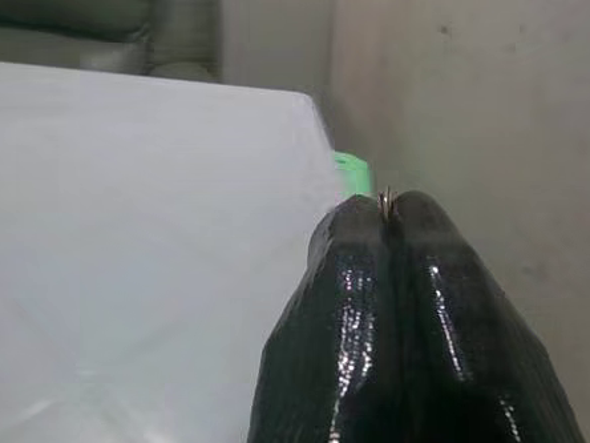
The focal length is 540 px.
Give the depth of the surface at 193,222 relative to the camera. 37.9 centimeters
Work out how far the surface at 554,405 is from the camera's viewpoint. 6.0 centimeters
Checking: how far is the surface at 89,383 from my camera right now? 23.8 centimeters
Is the surface at 79,249 more distant from the camera than 70 centimeters? (yes/no) no
the depth at the surface at 455,238? 7.5 centimeters
